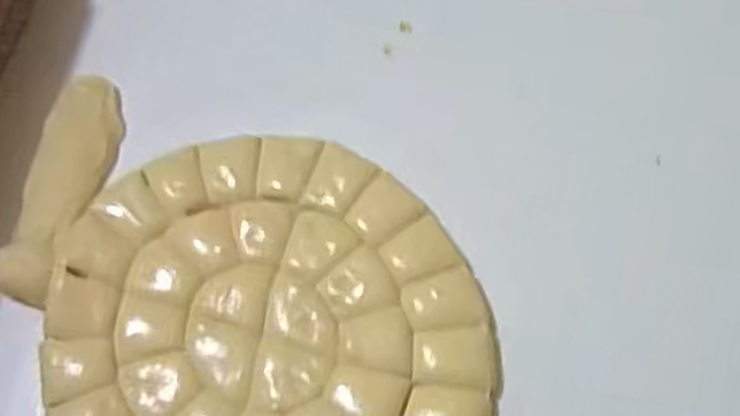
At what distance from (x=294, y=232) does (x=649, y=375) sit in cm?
35.5

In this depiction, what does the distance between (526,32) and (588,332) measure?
0.271 metres

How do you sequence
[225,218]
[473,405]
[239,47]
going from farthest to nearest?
[239,47] → [225,218] → [473,405]

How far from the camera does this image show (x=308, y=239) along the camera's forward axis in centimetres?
61.3

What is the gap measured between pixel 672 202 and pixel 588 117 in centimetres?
10.5

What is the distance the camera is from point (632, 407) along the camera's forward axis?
0.760 meters

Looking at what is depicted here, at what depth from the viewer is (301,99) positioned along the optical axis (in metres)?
0.755

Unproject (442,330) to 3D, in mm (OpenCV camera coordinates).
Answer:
(49, 82, 580)

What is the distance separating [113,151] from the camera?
0.671m

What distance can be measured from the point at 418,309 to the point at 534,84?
0.282m

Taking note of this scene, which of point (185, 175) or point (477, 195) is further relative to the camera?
point (477, 195)

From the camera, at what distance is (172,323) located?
597 millimetres

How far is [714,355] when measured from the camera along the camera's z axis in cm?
74.2

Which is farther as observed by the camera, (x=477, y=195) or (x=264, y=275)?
(x=477, y=195)

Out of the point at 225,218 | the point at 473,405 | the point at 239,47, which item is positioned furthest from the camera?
the point at 239,47

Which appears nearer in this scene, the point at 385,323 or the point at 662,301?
the point at 385,323

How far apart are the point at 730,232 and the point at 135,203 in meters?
0.489

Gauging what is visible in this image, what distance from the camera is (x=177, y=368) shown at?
1.928ft

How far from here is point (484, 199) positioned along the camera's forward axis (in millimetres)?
787

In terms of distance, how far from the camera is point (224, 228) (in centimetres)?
62.3

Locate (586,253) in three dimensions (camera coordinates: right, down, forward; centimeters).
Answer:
(19.5, 4.1, 78.4)

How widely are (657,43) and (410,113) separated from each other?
219mm

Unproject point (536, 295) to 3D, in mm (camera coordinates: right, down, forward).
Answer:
(151, 80, 789)
